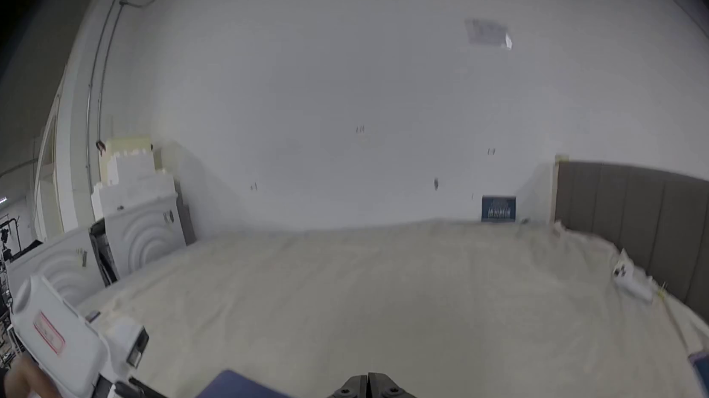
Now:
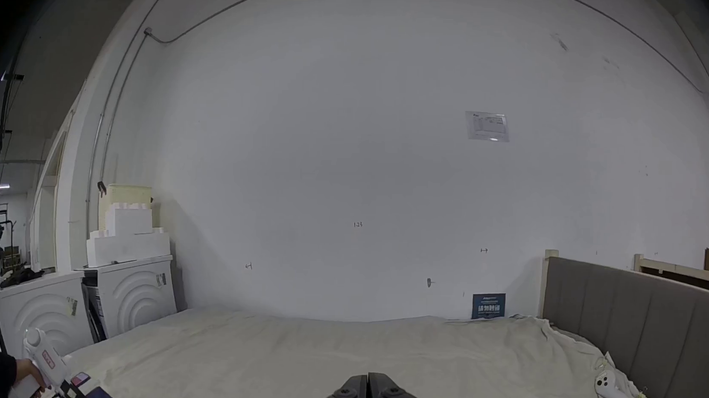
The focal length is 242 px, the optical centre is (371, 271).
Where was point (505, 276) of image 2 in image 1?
[514, 179]
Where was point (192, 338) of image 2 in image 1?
[200, 260]
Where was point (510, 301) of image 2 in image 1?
[521, 204]
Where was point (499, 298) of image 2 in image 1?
[509, 202]
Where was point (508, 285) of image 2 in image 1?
[518, 188]
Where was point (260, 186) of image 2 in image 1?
[256, 107]
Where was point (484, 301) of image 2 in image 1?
[494, 204]
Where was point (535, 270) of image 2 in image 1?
[545, 175]
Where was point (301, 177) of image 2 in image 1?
[298, 91]
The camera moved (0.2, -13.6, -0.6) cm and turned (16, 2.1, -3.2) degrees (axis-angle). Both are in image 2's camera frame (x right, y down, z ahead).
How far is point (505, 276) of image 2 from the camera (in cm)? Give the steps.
In image 1: (514, 179)
Lens distortion: too large to triangulate
Depth by eye ≈ 108.2 cm
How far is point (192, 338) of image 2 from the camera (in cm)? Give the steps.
In image 1: (200, 260)
Lens distortion: too large to triangulate
Depth by eye ≈ 80.1 cm
